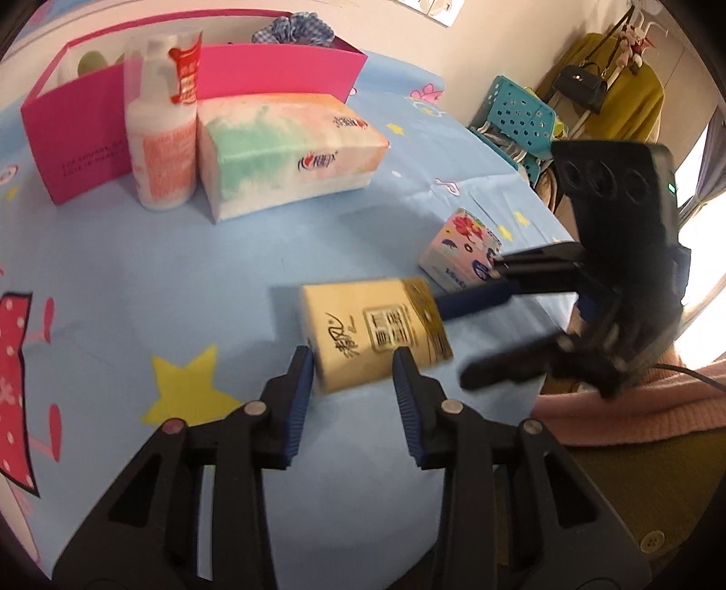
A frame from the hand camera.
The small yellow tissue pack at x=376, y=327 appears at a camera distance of 13.0 cm.
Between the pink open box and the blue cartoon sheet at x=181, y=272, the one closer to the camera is the blue cartoon sheet.
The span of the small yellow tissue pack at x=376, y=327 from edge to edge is 4.9 cm.
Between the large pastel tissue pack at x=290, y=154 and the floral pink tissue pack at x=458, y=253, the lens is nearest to the large pastel tissue pack.
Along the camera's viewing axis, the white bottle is 10.7 cm out.
